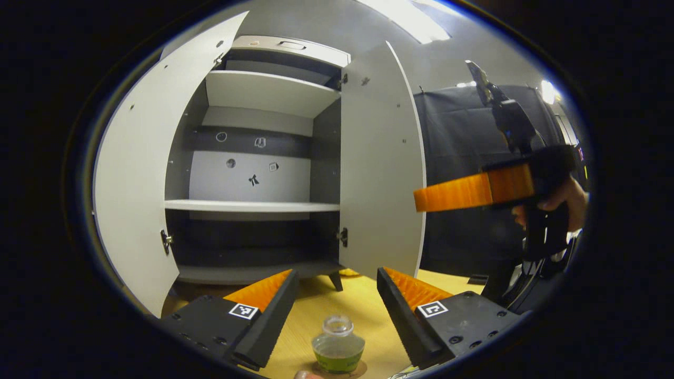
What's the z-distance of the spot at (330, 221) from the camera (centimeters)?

54.5 centimeters

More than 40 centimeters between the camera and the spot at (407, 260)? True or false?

False

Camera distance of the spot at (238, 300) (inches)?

3.0 inches

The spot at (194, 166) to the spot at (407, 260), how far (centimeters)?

75.0 centimeters

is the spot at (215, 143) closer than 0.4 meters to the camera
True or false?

False

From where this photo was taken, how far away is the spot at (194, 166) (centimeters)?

46.3 centimeters

